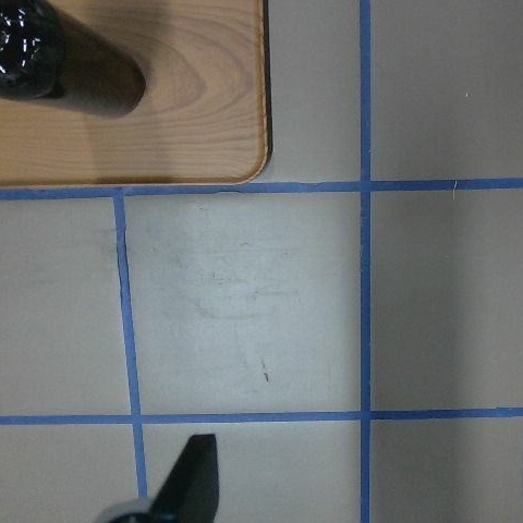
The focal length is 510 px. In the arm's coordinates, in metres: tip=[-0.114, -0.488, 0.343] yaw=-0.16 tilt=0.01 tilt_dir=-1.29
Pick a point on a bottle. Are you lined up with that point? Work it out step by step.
Bottle: pixel (38, 55)
Going straight down, the gripper lands at: (341, 277)
Error right in the image: about -0.190 m
Error up in the image: about 0.171 m
Image right, in the arm's axes = (cos(yaw), sin(yaw)) = (cos(-0.16), sin(-0.16)) = (0.987, -0.159)
Image up, in the arm's axes = (-sin(yaw), cos(yaw)) = (0.159, 0.987)
Move = error right * image right + error up * image up = -0.190 * (0.987, -0.159) + 0.171 * (0.159, 0.987) = (-0.160, 0.199) m
New position = tip + move = (-0.114, -0.488) + (-0.160, 0.199) = (-0.274, -0.289) m
Distance to move = sqrt((-0.160)^2 + 0.199^2) = 0.255 m
Lined up (within 0.02 m)? 0.255 >= 0.02, so no
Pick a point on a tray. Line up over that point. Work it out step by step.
Tray: pixel (198, 128)
Going straight down, the gripper lands at: (341, 277)
Error right in the image: about -0.133 m
Error up in the image: about 0.148 m
Image right, in the arm's axes = (cos(yaw), sin(yaw)) = (cos(-0.16), sin(-0.16)) = (0.987, -0.159)
Image up, in the arm's axes = (-sin(yaw), cos(yaw)) = (0.159, 0.987)
Move = error right * image right + error up * image up = -0.133 * (0.987, -0.159) + 0.148 * (0.159, 0.987) = (-0.108, 0.167) m
New position = tip + move = (-0.114, -0.488) + (-0.108, 0.167) = (-0.222, -0.321) m
Distance to move = sqrt((-0.108)^2 + 0.167^2) = 0.199 m
Lined up before the move (within 0.02 m)? 0.199 >= 0.02, so no
